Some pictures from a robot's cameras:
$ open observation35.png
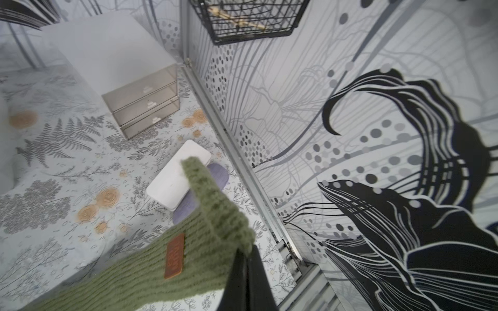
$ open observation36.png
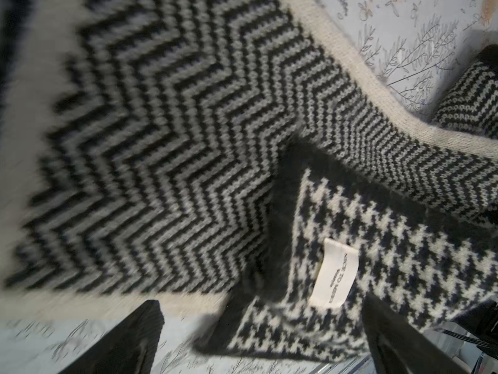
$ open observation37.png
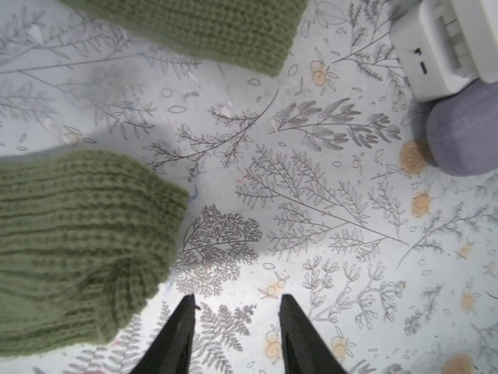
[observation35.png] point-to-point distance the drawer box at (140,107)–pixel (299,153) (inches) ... 14
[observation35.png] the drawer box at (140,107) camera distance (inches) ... 15
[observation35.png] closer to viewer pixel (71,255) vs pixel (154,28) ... pixel (71,255)
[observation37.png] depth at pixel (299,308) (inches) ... 3
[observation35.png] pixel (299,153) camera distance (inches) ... 14
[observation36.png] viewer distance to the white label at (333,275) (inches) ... 6
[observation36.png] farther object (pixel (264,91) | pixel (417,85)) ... pixel (417,85)
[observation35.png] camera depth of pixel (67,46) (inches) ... 12
